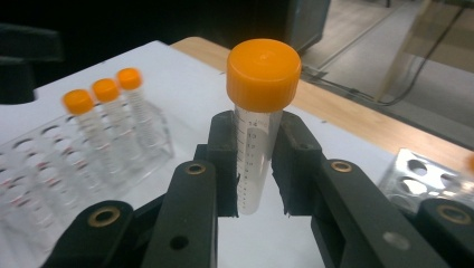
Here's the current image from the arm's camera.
Q: What are the camera-frame x, y, z coordinates of the orange-capped tube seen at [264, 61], in m? The axes are x right, y down, z forward.
A: (0.007, -0.018, 0.062)
